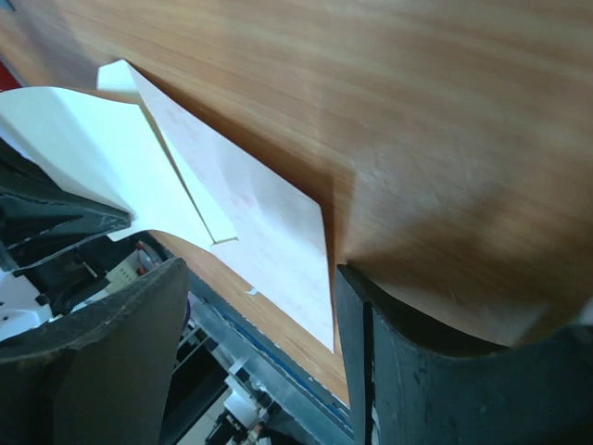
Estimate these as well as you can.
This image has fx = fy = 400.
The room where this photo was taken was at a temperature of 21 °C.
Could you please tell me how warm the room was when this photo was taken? The room was at 21 °C.
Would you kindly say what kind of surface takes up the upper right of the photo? It is a brown tabletop with a wood-grain look.
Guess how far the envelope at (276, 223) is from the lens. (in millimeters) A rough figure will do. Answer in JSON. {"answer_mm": 166}
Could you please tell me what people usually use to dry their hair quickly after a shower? People usually use a hair dryer to dry their hair quickly.
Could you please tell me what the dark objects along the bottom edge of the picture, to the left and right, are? Gripper fingers
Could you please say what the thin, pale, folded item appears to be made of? It appears to be made of paper.
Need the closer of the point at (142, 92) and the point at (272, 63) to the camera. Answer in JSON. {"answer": "point at (272, 63)"}
